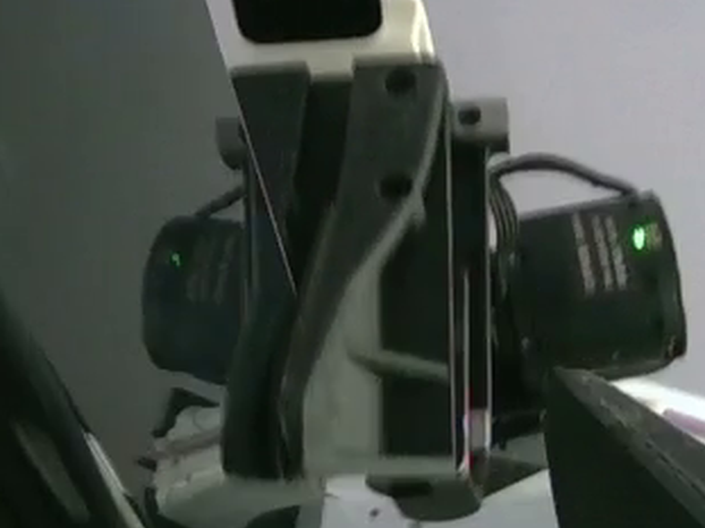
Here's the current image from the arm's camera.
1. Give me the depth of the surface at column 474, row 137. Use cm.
25.1 cm
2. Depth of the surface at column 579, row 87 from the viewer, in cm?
79.6 cm
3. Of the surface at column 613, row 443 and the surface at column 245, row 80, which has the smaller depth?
the surface at column 613, row 443
